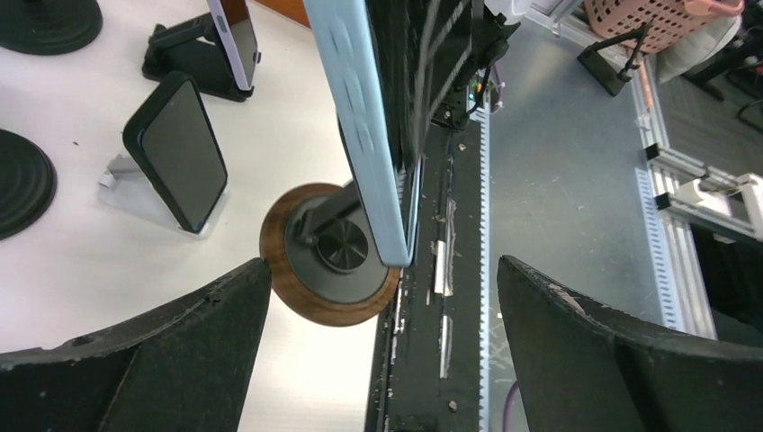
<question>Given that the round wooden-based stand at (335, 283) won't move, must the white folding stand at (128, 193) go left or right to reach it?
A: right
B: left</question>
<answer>A</answer>
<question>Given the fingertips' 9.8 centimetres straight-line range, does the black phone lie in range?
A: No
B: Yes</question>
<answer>A</answer>
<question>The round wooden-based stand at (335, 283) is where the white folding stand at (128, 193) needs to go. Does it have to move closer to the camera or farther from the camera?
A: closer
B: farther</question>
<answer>A</answer>
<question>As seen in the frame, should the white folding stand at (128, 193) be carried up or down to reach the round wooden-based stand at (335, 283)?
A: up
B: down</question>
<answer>B</answer>
